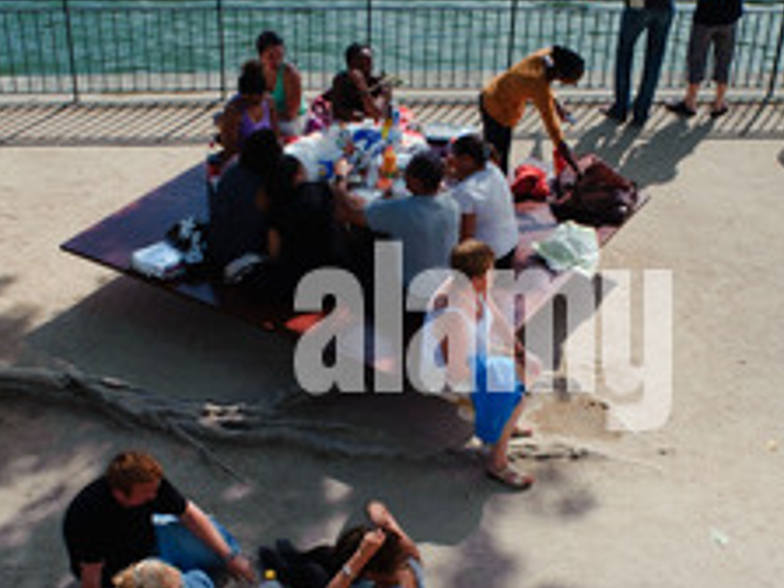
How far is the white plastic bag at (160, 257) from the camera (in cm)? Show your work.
Opposite edges: (130, 260), (184, 260)
True size: about 35.3 cm
Size in the image = 184 - 130 = 54 px
Focal length: about 1340 px
Depth = focal length * true size / size in the image = 1340 * 35.3 / 54 = 876.0 cm
